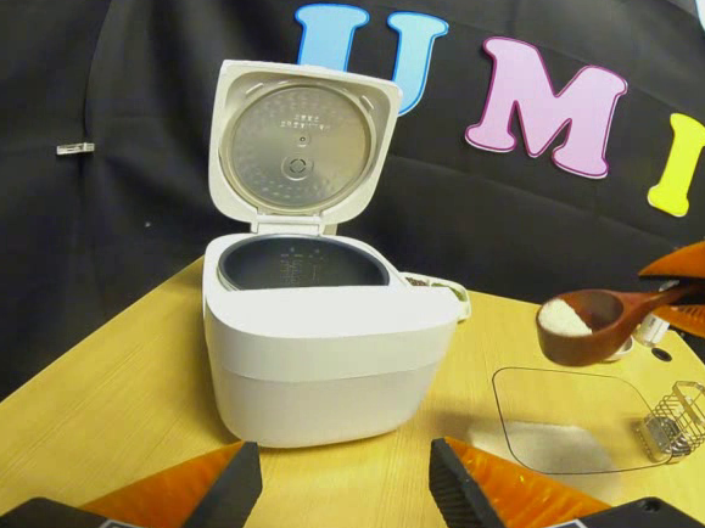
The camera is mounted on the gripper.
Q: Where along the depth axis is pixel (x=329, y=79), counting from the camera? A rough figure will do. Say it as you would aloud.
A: Four hundred thirty-six millimetres
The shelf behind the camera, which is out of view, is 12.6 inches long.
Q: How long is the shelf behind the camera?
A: 12.6 inches
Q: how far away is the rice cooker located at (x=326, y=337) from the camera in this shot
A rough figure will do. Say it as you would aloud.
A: Two hundred ninety-four millimetres
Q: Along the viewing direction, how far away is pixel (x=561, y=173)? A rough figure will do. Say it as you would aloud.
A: Seven hundred eighty-one millimetres
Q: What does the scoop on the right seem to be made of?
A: It seems to be made of dark reddish-brown wood.
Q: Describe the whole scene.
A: A white appliance with its lid raised stands on a light tabletop in front of a black cloth decorated with colorful letters. On the right, an orange gripper holds a scoop of white grains above the table, near a wire basket. Two more orange and black gripper fingers reach in from the bottom edge.
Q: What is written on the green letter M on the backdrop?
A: The letter M on the backdrop is pink, not green, and no writing is visible on it.
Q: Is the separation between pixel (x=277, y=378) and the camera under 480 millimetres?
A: Yes
